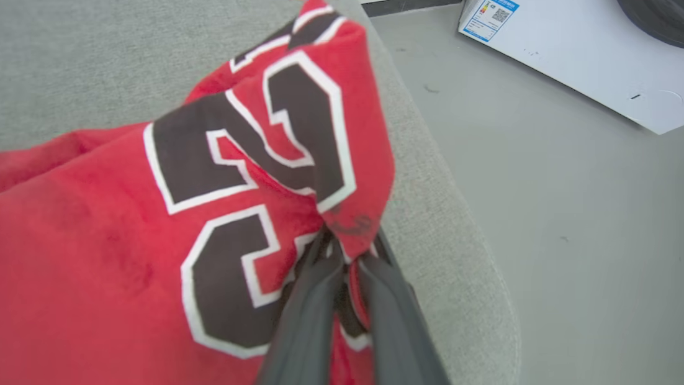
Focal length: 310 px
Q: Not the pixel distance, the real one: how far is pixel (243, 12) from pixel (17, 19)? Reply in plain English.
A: It's about 13.2 cm.
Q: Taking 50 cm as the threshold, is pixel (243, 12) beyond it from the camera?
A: no
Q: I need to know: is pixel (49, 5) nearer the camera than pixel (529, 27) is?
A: yes
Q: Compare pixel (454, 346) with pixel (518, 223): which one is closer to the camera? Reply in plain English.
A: Pixel (454, 346) is closer to the camera.
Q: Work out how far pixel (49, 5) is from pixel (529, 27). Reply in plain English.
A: It comes to 77.9 cm.
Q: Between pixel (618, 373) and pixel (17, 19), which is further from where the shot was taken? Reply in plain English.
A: Pixel (618, 373), it's more distant.
